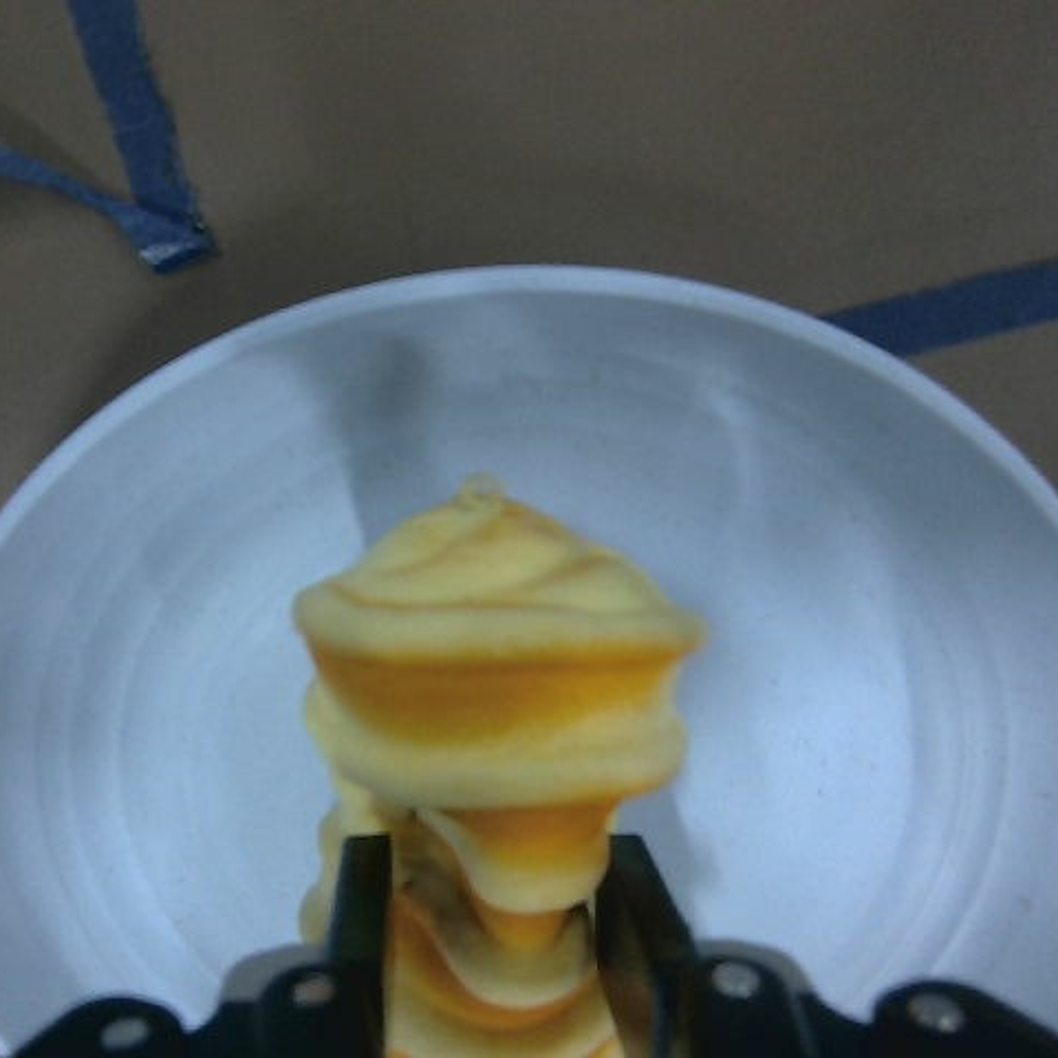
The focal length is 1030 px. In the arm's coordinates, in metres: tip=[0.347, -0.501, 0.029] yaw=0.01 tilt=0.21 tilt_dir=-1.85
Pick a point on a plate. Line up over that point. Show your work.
Plate: pixel (884, 814)
Spot straight below the gripper: (492, 898)
Gap right in the picture ≈ 0.072 m
Gap up in the picture ≈ -0.004 m
Picture right, in the arm's axes = (cos(yaw), sin(yaw)) = (cos(0.01), sin(0.01)) = (1.000, 0.010)
Picture up, in the arm's axes = (-sin(yaw), cos(yaw)) = (-0.010, 1.000)
Move = gap right × picture right + gap up × picture up = 0.072 × (1.000, 0.010) + (-0.004) × (-0.010, 1.000) = (0.072, -0.003) m
New position = tip + move = (0.347, -0.501) + (0.072, -0.003) = (0.419, -0.504) m
Length of the move = √(0.072² + (-0.003)²) = 0.072 m
Lined up already (within 0.02 m)? 0.072 ≥ 0.02, so no
